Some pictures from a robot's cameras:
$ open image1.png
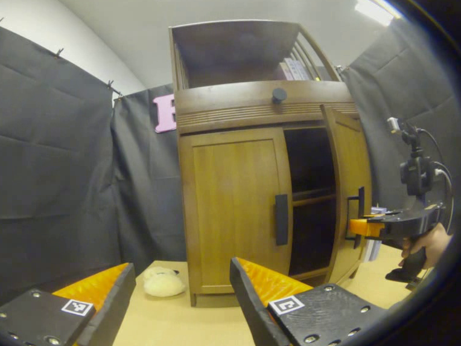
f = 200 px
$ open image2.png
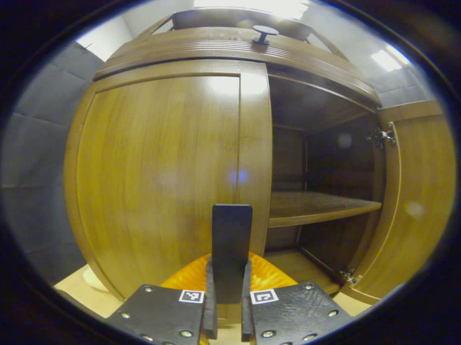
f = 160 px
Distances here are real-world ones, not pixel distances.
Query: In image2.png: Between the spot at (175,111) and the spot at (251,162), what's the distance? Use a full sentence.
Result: Measured point to point, the spot at (175,111) and the spot at (251,162) are 3.2 inches apart.
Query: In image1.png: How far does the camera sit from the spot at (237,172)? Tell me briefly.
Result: The spot at (237,172) is at a depth of 17.8 inches.
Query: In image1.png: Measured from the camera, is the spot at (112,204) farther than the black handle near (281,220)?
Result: Yes
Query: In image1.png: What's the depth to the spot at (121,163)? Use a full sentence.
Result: The spot at (121,163) appears at a camera distance of 44.3 inches.
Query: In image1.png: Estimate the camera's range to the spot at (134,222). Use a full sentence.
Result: The z-distance from the camera to the spot at (134,222) is 42.7 inches.
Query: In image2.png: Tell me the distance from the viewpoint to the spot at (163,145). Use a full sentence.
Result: The estimated depth of the spot at (163,145) from the camera is 4.5 inches.
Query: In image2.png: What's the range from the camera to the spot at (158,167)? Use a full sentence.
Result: Relative to the camera, the spot at (158,167) sits at a depth of 4.5 inches.
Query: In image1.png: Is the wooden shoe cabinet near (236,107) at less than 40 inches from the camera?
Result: Yes
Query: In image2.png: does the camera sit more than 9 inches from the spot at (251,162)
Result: No
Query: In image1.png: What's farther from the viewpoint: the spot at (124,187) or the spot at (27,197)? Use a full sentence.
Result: Of the spot at (124,187) and the spot at (27,197), the one sitting further away is the spot at (124,187).
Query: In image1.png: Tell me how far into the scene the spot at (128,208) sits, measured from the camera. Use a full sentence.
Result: The distance between the lens and the spot at (128,208) is 43.0 inches.
